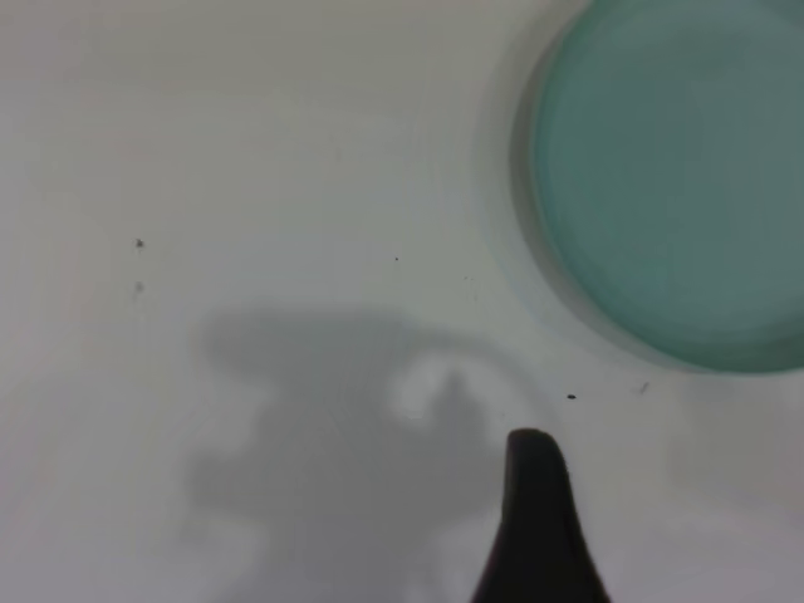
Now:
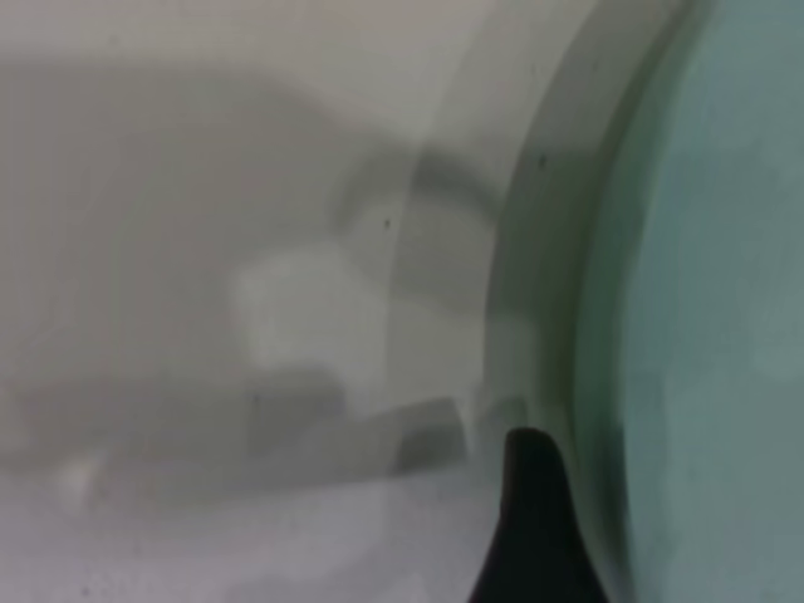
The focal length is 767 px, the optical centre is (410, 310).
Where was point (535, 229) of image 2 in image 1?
[529, 144]
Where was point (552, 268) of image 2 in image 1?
[538, 158]
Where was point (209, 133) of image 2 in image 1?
[405, 125]
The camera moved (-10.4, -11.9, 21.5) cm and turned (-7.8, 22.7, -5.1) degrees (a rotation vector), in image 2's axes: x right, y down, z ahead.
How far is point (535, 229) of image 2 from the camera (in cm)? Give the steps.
Match in image 1: (529, 144)
Lens distortion: small
Without the rotation = (529, 144) rotated by (7.8, -22.7, 5.1) degrees = (239, 24)
Parallax in x = 239 − 535 = -296 px
Pixels from centre = 239 − 410 = -171 px
Depth = (focal length × move right − pixels from centre × move ahead) ÷ parallax = (767 × (-10.4) − (-171) × 21.5) ÷ (-296) = (-7976.8 − (-3676.5)) ÷ (-296) = -4300.3 ÷ (-296) = 14.5 cm
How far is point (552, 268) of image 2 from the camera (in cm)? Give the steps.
Match in image 1: (538, 158)
Lens distortion: small
Without the rotation = (538, 158) rotated by (7.8, -22.7, 5.1) degrees = (248, 41)
Parallax in x = 248 − 552 = -304 px
Pixels from centre = 248 − 410 = -162 px
Depth = (focal length × move right − pixels from centre × move ahead) ÷ parallax = (767 × (-10.4) − (-162) × 21.5) ÷ (-304) = (-7976.8 − (-3483)) ÷ (-304) = -4493.8 ÷ (-304) = 14.8 cm
